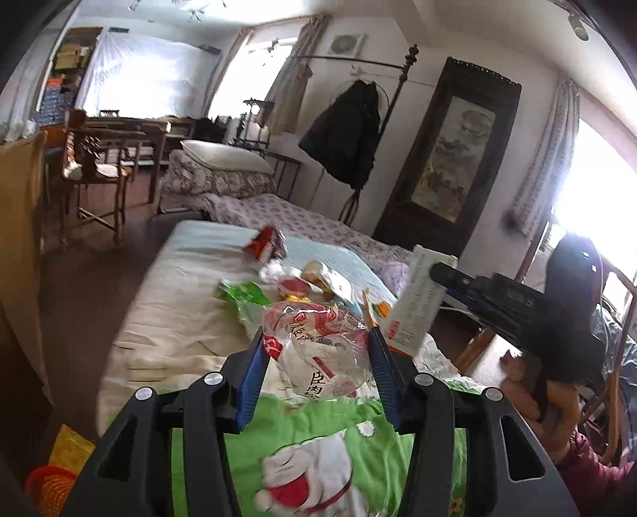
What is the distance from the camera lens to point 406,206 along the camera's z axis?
1.53m

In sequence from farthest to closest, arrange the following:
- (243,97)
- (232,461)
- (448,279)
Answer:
(243,97)
(448,279)
(232,461)

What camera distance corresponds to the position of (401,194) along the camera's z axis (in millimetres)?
1532

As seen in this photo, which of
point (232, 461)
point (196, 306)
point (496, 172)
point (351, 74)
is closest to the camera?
point (232, 461)

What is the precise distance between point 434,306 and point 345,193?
67.94 inches

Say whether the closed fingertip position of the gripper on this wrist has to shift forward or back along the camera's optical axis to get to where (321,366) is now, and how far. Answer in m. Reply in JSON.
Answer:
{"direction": "back", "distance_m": 0.021}

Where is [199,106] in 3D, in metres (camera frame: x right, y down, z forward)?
(-1.790, -2.468, 2.742)

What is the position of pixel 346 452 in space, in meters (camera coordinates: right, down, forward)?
(0.021, 0.139, 0.149)

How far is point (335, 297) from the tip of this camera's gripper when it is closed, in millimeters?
255

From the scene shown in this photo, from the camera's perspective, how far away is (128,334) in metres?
0.21

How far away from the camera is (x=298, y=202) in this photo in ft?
6.87

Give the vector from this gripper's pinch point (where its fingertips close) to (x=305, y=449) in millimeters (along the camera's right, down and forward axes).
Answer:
(-10, 95, 13)

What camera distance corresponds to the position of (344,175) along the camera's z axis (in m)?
1.53

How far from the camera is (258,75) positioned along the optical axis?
2139 mm

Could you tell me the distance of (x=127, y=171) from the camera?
3.558 feet

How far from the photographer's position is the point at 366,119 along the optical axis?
1292 millimetres

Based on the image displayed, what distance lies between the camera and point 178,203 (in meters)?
1.36

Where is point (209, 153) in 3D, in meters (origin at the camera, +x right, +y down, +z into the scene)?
(-0.729, -0.783, 1.383)

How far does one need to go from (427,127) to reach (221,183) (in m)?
1.43

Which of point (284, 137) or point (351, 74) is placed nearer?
point (351, 74)

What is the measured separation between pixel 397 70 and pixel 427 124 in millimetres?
622

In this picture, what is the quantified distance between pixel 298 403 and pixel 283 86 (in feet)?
7.50

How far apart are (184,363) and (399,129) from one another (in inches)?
72.11

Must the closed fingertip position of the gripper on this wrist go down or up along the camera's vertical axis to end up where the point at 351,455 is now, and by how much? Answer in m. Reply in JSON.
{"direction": "down", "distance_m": 0.108}

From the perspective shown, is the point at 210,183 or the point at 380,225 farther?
the point at 380,225

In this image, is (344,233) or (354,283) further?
(344,233)

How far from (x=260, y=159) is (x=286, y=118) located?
0.45 metres
